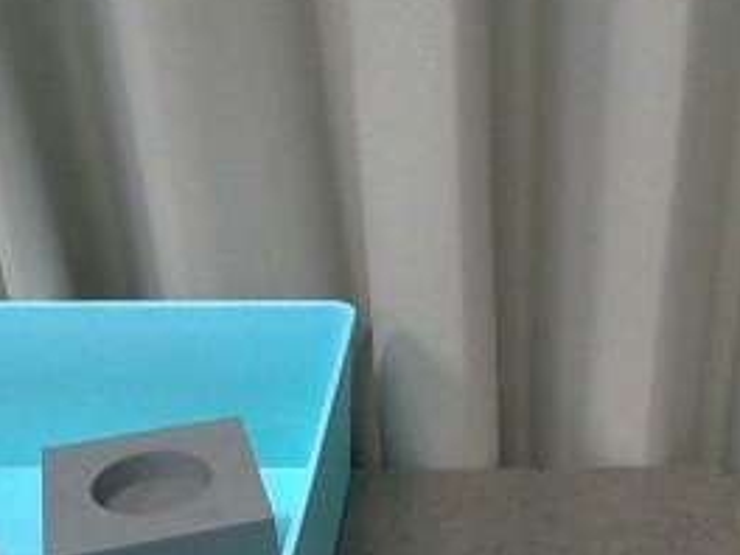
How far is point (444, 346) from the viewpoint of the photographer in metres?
0.60

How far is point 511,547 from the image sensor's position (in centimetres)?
55.1

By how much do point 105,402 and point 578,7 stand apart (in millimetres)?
324

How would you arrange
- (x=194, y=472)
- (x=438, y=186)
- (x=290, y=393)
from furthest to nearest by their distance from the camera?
1. (x=290, y=393)
2. (x=438, y=186)
3. (x=194, y=472)

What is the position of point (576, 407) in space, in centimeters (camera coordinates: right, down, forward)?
(11.9, 7.5, 63.7)

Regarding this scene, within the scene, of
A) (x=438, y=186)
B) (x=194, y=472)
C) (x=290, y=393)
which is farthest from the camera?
(x=290, y=393)

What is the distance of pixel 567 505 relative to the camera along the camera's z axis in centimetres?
58.3

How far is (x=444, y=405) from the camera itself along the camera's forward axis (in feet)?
2.02

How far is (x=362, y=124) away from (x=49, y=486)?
0.23 meters

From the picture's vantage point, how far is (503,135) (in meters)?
0.58

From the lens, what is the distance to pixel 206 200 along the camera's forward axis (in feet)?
1.96

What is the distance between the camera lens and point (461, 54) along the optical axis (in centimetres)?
54.0

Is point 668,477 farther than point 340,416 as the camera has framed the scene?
Yes

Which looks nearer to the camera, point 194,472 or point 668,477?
point 194,472

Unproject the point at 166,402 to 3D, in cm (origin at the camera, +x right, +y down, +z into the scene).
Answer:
(-11.0, 6.9, 62.1)

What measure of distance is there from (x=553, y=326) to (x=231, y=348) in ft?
0.59

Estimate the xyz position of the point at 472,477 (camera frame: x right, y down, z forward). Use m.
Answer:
(0.057, 0.112, 0.615)

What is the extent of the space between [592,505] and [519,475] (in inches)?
1.92

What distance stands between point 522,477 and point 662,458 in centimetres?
8.4

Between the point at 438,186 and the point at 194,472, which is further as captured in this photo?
the point at 438,186

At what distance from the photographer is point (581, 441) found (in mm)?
640

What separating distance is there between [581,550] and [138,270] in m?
0.29

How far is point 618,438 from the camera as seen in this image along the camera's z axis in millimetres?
623
